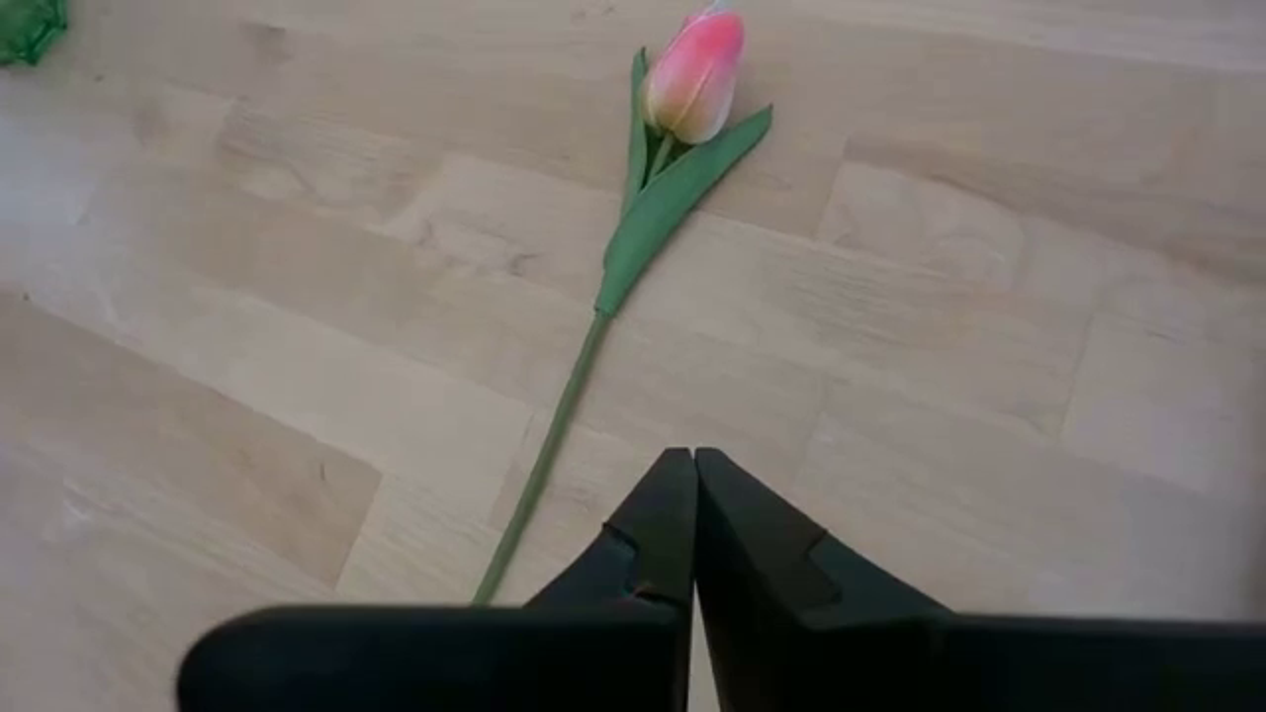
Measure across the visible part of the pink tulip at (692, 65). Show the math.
True size ≈ 2.9 cm
Edge pixels: (664, 51), (735, 87)
Size in pixels = √((735 − 664)² + (87 − 51)²) = 80 px
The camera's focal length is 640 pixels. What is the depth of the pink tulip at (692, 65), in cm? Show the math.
Depth = focal length × true size / size in pixels = 640 × 2.9 / 80 = 23.2 cm
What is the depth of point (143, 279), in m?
0.322
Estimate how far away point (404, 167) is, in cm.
29.7
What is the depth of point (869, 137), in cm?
24.1
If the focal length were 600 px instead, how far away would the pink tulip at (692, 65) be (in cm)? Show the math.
Depth = focal length × true size / size in pixels = 600 × 2.9 / 80 = 21.8 cm
